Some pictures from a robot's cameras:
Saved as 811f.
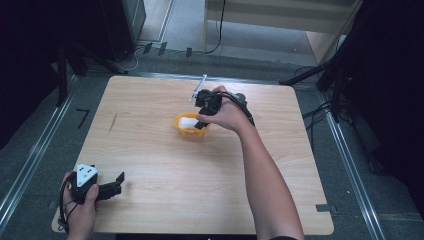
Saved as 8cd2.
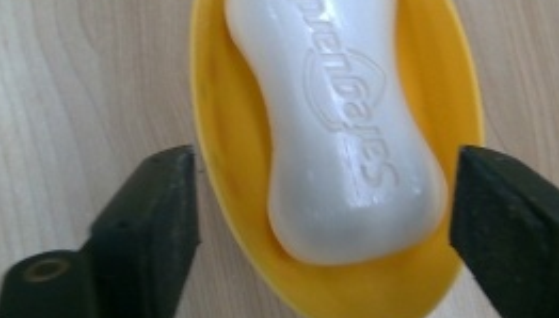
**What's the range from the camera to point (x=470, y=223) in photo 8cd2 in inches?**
3.6 inches

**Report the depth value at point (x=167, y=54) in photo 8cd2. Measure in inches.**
7.2 inches

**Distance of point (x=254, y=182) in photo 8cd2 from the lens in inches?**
5.0 inches

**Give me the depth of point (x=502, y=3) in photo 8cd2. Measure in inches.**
7.0 inches

